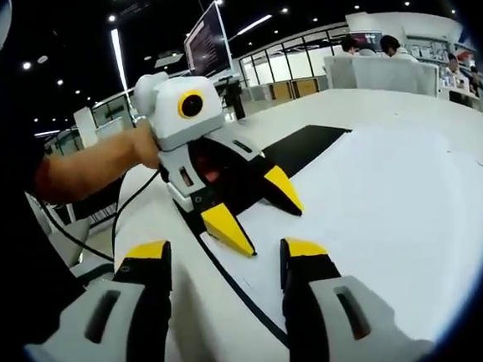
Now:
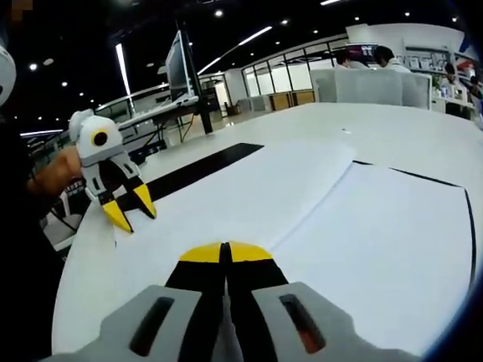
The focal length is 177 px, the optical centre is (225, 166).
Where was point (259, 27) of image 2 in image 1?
[258, 15]
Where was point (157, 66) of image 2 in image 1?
[155, 59]
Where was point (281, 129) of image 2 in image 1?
[333, 112]
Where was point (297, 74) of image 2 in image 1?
[297, 63]
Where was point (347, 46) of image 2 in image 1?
[350, 34]
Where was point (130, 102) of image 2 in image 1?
[127, 98]
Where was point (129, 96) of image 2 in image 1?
[126, 91]
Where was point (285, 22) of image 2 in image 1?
[285, 10]
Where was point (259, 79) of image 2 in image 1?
[258, 69]
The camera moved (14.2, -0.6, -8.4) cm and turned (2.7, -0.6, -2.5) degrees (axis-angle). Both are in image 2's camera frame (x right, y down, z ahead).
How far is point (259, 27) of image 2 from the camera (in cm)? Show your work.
Match in image 1: (258, 15)
Lens distortion: too large to triangulate
Depth by eye ≈ 336.2 cm
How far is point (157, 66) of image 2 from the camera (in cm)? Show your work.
Match in image 1: (155, 59)
Lens distortion: too large to triangulate
Depth by eye ≈ 440.8 cm
